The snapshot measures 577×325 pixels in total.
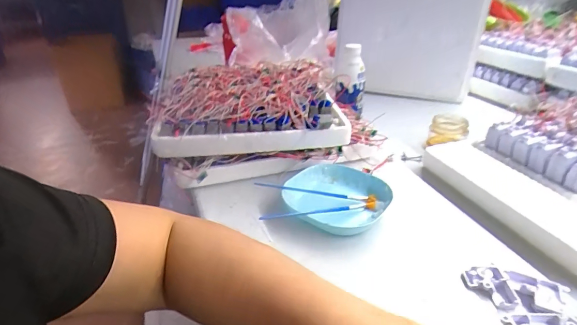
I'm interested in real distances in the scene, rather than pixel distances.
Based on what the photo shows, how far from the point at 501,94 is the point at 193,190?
32.71 inches

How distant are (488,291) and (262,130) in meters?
0.335

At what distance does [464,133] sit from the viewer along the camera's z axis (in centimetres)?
61.2

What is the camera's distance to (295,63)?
2.573 feet

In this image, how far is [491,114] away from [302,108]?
0.581 m

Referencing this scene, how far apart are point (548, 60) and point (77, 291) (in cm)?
89.3

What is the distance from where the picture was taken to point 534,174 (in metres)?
0.519

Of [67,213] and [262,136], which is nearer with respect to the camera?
[67,213]

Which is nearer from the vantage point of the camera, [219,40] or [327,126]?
[327,126]

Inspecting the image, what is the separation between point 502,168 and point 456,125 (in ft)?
0.365

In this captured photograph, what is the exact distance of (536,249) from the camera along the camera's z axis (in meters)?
0.402

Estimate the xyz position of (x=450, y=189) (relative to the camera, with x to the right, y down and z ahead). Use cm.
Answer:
(23.2, 3.8, 51.8)

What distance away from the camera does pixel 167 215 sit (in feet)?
1.046

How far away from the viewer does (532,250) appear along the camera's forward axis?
1.330 feet

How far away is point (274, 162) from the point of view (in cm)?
55.5

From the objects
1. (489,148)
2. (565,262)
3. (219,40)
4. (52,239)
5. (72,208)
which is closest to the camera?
(52,239)

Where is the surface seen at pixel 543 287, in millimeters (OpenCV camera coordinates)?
(247, 121, 350)

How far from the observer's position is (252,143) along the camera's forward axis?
52.2cm

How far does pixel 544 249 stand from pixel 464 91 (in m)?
0.549

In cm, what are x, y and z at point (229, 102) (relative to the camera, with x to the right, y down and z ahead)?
(-9.1, -9.4, 56.3)

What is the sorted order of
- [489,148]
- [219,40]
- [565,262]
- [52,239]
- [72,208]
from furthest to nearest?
[219,40], [489,148], [565,262], [72,208], [52,239]

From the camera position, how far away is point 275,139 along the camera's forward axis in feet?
1.720
